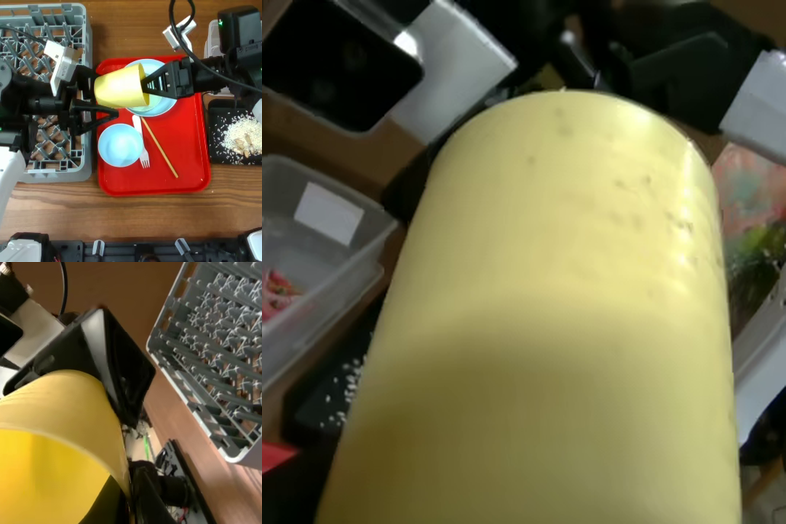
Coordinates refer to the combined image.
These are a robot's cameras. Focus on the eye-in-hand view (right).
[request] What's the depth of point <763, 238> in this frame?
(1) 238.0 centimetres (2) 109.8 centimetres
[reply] (1) 238.0 centimetres
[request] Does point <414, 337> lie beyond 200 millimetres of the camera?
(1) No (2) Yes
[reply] (1) No
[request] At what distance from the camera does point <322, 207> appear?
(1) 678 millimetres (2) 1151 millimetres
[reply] (1) 678 millimetres
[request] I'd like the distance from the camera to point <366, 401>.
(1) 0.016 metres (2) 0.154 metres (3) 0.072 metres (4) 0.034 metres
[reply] (3) 0.072 metres
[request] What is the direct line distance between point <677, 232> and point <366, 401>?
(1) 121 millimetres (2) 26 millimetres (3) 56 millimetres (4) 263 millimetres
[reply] (3) 56 millimetres
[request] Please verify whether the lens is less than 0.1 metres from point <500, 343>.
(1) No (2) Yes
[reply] (2) Yes
